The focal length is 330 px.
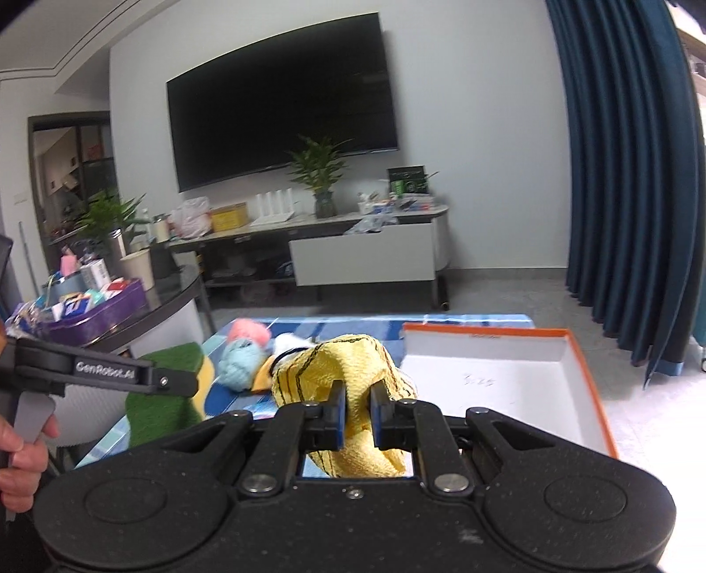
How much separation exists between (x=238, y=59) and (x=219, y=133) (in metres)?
0.47

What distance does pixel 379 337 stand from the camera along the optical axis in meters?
0.52

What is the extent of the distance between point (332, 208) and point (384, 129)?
0.47 m

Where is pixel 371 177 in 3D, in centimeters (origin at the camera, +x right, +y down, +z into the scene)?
(7.9, -67.1, 158.9)

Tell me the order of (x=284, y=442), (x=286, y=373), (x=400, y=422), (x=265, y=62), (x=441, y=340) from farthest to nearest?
1. (x=265, y=62)
2. (x=441, y=340)
3. (x=286, y=373)
4. (x=400, y=422)
5. (x=284, y=442)

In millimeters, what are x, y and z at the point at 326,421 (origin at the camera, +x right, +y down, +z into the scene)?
(-8, 32, 91)

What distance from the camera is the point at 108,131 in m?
2.44

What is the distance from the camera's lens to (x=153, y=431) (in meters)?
0.19

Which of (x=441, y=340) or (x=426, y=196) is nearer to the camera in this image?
(x=441, y=340)

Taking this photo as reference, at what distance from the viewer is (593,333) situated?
3.547ft

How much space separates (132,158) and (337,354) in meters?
2.63

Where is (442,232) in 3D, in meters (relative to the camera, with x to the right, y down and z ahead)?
(0.382, -0.335, 1.387)

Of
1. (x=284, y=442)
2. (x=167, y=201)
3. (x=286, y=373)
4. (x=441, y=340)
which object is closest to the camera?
(x=284, y=442)

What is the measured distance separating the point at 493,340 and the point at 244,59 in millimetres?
1908

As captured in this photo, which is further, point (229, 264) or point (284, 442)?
point (229, 264)

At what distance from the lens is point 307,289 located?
1878mm

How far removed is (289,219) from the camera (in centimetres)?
166.6

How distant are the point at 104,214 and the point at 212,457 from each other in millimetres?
1141

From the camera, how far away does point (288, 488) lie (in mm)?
55

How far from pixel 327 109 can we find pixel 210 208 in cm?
86.4

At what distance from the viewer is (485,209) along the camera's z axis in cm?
155.1

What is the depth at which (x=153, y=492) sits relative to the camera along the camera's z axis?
0.153 ft

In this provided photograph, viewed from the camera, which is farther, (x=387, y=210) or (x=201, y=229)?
(x=201, y=229)
